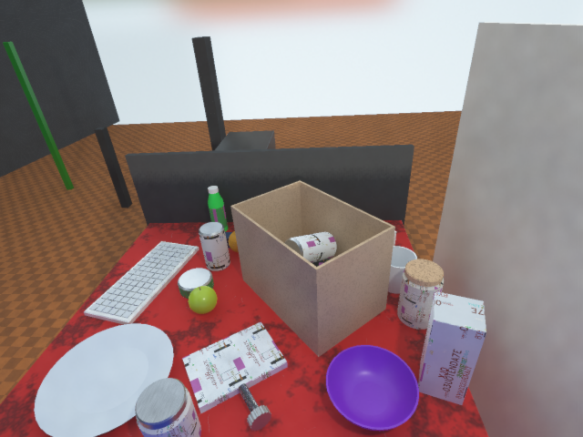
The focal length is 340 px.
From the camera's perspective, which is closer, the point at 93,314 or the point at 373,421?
the point at 373,421

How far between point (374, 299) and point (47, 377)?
657mm

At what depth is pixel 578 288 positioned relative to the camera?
20.06 inches

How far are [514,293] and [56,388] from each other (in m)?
0.902

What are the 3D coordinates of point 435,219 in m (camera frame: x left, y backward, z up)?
(-0.976, -2.285, -0.009)

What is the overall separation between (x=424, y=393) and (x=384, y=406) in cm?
7.8

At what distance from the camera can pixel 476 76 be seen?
0.833 metres

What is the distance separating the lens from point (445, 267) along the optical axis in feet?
3.476

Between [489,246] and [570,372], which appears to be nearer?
[570,372]

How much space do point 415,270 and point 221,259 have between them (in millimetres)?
488

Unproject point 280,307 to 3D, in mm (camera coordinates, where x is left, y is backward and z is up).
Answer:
(25, -739, -194)

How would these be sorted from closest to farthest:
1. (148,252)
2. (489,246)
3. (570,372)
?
(570,372)
(489,246)
(148,252)

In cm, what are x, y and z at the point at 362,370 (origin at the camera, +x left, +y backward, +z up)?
(-13.1, -62.5, -28.0)

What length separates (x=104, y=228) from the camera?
2.437 meters

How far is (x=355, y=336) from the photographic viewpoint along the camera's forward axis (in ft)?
2.314

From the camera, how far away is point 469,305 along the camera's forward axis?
1.723 ft

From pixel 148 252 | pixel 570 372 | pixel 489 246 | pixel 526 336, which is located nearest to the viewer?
pixel 570 372

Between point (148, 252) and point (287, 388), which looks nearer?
point (287, 388)

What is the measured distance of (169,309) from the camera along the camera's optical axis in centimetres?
80.2

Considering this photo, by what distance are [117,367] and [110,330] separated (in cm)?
9.5

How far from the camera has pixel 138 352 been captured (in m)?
0.696

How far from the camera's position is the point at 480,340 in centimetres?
49.0

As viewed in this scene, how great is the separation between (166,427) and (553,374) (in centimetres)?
62.4
